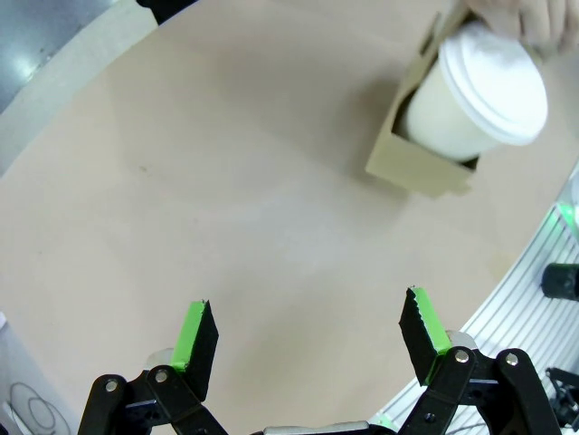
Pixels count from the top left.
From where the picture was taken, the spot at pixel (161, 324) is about 367 mm away.
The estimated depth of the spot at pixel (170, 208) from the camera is 379 mm.
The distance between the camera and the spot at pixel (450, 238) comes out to 403 mm.
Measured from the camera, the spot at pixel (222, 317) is 374 mm away.
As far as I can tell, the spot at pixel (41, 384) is 342 mm from the camera.
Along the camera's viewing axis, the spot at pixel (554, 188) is 428 mm out.
